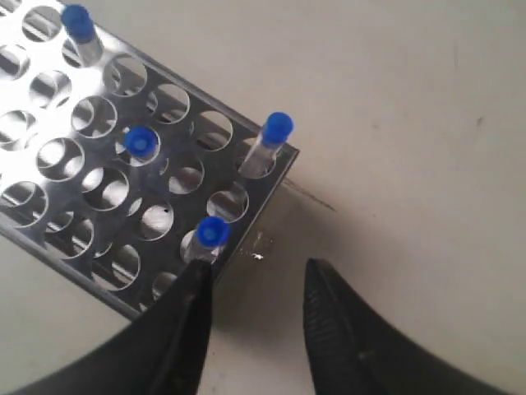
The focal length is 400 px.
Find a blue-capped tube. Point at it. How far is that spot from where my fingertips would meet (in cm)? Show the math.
Where the fingertips would meet: pixel (260, 288), depth ≈ 12.0 cm
Blue-capped tube: pixel (258, 162), depth ≈ 19.8 cm
Ahead = object depth - fingertip depth = 19.8 - 12.0 = 7.8 cm
Right of the fingertips ≈ -0.1 cm
Down from the fingertips ≈ -4.1 cm
Distance = √(ahead² + right² + down²) = √(7.8² + (-0.1)² + (-4.1)²) = 8.8 cm
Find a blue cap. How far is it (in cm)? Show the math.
Location: (212, 230)
Opposite edges: (197, 228), (228, 235)
Apparent span = √((228 - 197)² + (235 - 228)²) = 32 px
True span ≈ 1.2 cm
Depth = focal length × true span / apparent span = 400 × 1.2 / 32 = 15.0 cm
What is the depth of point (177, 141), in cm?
20.1
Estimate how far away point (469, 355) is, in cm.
27.1
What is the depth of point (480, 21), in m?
0.33
